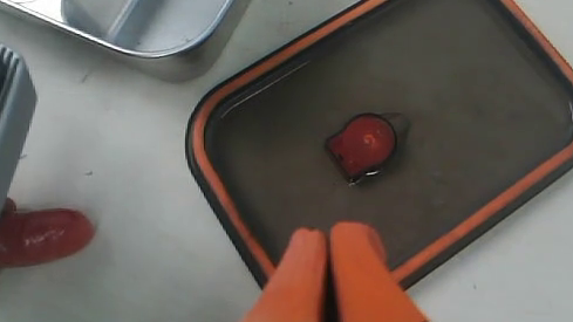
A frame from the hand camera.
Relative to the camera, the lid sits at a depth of 35 cm.
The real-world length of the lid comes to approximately 22 cm.
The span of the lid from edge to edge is 16 cm.
